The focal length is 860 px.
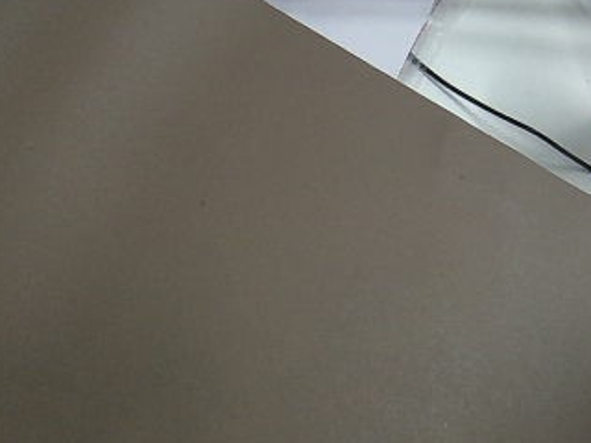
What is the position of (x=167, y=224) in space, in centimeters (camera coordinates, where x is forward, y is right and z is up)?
(31.5, -4.6, -0.1)

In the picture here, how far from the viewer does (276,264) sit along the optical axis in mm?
323

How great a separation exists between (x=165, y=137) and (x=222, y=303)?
0.236 ft

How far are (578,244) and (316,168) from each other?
0.130m

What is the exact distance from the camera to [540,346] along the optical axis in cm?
34.9

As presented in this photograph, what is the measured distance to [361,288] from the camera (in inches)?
13.04

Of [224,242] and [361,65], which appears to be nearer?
[224,242]

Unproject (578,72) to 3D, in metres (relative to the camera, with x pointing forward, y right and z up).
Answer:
(0.634, 0.211, 0.111)

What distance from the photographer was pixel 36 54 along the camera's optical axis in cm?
33.4

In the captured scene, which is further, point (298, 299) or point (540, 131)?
point (540, 131)

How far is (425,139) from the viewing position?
38.7 centimetres

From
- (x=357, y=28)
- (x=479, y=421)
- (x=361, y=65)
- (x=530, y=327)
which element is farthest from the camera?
(x=357, y=28)

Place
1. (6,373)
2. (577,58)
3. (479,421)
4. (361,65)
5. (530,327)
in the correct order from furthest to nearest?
1. (577,58)
2. (361,65)
3. (530,327)
4. (479,421)
5. (6,373)

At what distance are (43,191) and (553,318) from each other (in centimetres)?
21.1

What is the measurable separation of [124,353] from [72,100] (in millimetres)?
103

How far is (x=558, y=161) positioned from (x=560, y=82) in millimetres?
77

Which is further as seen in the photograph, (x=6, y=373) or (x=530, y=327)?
(x=530, y=327)

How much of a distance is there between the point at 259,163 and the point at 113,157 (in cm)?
5.7

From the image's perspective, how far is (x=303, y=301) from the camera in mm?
319

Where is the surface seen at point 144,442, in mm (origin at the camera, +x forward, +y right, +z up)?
(269, -47, -69)

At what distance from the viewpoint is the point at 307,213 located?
34.1 cm

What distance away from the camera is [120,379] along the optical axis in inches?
10.94

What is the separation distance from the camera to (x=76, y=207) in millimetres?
305
